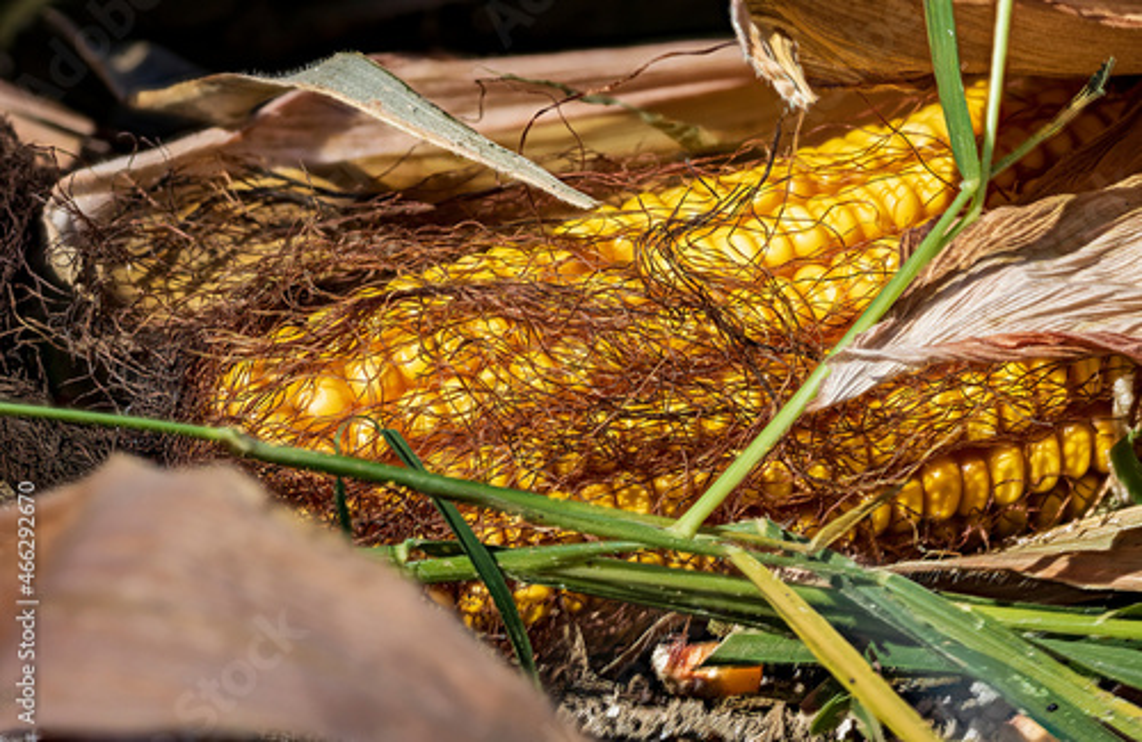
**Looking at the picture, what's the actual width of the yellow corn kernel at [942, 487]?**
0.7 centimeters.

**When you look at this picture and think about how far things are from the camera, which would you say is nearer, the plant stem at [821, 373] or the cracked dry leaf at [355, 94]?**
The plant stem.

**wondering how long the yellow corn kernel at [942, 487] is**
1.0 centimeters.

**How far does the yellow corn kernel at [942, 487] lie from the point of view of this shot?**
23.6 centimeters.

